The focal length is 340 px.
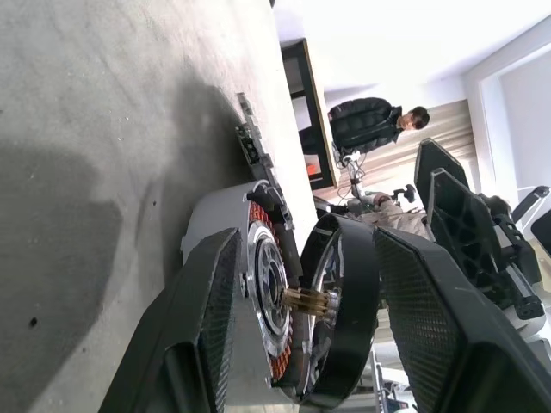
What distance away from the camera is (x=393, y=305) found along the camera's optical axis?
90 mm

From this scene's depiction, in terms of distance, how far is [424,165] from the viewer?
200mm

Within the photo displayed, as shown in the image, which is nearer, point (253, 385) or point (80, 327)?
point (80, 327)

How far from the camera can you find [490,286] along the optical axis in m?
0.183

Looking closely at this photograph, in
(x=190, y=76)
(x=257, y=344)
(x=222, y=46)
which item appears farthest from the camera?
(x=222, y=46)

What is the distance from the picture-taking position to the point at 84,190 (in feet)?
0.287

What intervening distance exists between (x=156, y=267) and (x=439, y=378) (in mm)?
86

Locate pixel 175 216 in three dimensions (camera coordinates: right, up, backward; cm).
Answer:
(-3.9, -0.4, -13.1)

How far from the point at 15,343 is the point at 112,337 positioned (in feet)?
0.083

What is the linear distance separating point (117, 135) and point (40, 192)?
0.037 metres

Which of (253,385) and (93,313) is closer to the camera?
(93,313)

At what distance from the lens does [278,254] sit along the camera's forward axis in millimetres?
177

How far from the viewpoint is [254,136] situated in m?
0.181

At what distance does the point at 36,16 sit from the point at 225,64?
16.8 cm

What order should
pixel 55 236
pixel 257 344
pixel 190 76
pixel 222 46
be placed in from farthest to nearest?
pixel 222 46 > pixel 190 76 > pixel 257 344 > pixel 55 236

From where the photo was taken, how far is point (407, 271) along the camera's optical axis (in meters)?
0.080

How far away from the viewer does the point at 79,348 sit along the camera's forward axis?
0.076 m

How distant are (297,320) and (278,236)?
0.147 feet

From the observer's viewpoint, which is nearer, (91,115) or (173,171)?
(91,115)

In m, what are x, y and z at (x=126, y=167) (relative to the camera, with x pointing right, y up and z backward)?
(-0.047, 0.013, -0.107)

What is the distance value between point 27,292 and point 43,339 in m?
0.010

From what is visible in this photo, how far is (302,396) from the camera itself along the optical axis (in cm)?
13.5

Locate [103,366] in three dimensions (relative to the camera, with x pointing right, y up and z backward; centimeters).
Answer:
(-4.2, -3.9, -8.1)
